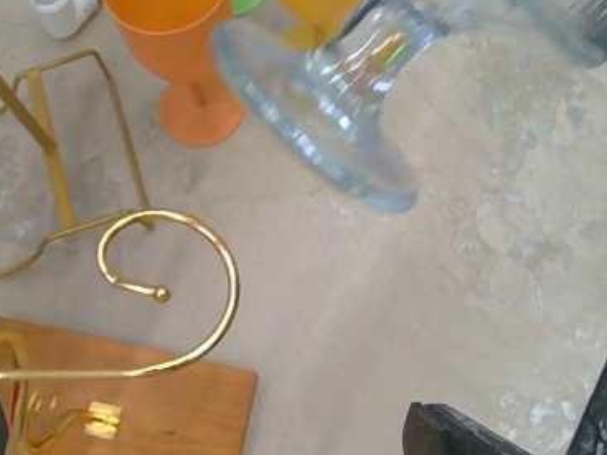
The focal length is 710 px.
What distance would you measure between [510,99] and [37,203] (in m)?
0.41

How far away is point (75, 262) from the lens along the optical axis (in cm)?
56.9

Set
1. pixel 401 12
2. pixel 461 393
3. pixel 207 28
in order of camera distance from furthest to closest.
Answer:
pixel 461 393
pixel 207 28
pixel 401 12

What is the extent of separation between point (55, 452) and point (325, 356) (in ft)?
0.71

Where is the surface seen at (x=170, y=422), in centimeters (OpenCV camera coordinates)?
(-9.8, 14.4, 50.6)

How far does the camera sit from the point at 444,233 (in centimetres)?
57.8

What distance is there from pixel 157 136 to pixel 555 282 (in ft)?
1.13

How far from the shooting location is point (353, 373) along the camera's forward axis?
0.54m

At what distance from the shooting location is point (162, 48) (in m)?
0.47

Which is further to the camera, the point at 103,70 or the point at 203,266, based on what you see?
the point at 103,70

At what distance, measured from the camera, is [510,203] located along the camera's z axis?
0.58 metres

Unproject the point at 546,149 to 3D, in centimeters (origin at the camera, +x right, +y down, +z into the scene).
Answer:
(19.5, -6.2, 60.1)

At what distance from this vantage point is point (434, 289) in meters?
0.56

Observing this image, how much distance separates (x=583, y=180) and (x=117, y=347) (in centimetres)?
39.1

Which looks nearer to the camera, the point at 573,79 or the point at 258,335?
the point at 258,335

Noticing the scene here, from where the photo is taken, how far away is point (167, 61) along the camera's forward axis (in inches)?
19.04

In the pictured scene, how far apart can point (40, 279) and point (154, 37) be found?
23.1cm

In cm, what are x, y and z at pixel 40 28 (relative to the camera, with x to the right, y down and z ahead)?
(-24.2, -18.2, 64.5)

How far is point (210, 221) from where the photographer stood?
1.907 feet

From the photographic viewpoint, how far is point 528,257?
0.57 m

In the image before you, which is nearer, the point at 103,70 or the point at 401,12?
the point at 401,12

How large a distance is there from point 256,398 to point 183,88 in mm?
271

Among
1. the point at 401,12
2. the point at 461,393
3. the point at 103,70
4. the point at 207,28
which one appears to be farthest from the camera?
the point at 103,70
